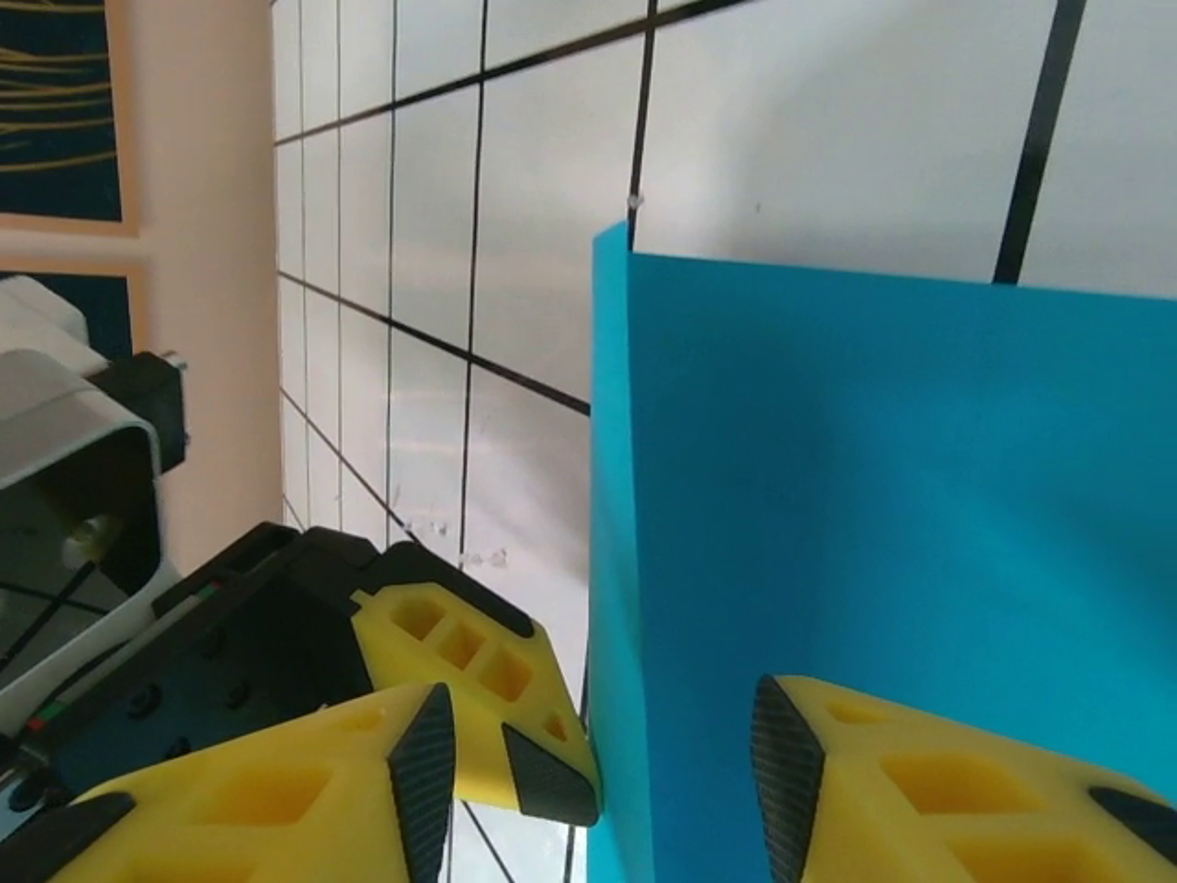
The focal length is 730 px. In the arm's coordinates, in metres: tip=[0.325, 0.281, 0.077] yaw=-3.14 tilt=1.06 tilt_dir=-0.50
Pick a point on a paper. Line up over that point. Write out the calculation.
Paper: at (883, 499)
Where the gripper would land: (863, 646)
Error right in the picture ≈ 0.003 m
Error up in the picture ≈ 0.025 m
Picture right, in the arm's axes = (cos(yaw), sin(yaw)) = (cos(-3.14), sin(-3.14)) = (-1.000, -0.002)
Picture up, in the arm's axes = (-sin(yaw), cos(yaw)) = (0.002, -1.000)
Move = error right × picture right + error up × picture up = 0.003 × (-1.000, -0.002) + 0.025 × (0.002, -1.000) = (-0.003, -0.025) m
Goal = tip + move = (0.325, 0.281) + (-0.003, -0.025) = (0.322, 0.256) m
Distance to move = √((-0.003)² + (-0.025)²) = 0.025 m
Lined up to begin with (within 0.02 m)? 0.025 ≥ 0.02, so no
